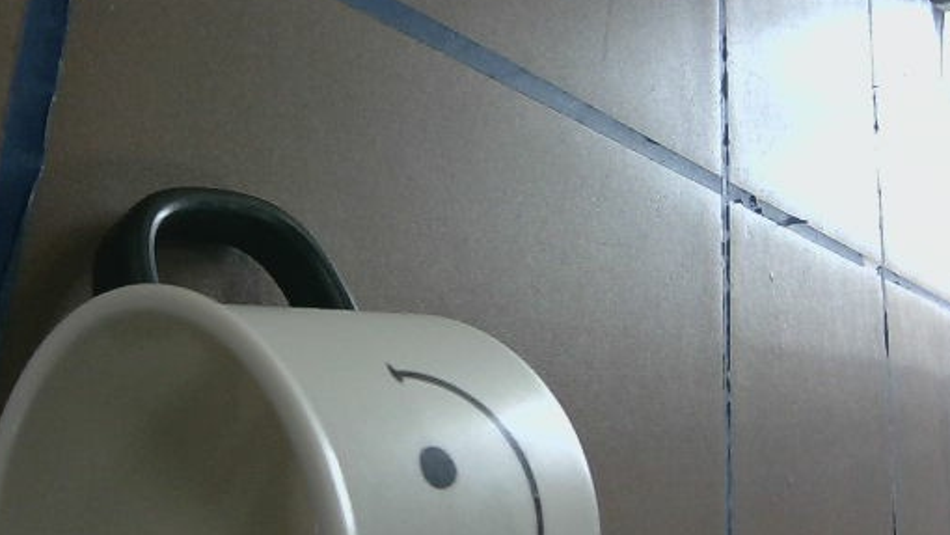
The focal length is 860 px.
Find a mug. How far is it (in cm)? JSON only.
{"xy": [192, 444], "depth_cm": 17.4}
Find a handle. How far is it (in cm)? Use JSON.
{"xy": [237, 220], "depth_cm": 21.3}
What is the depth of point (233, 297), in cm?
21.9
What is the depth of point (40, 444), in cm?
16.7
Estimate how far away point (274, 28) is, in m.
0.238
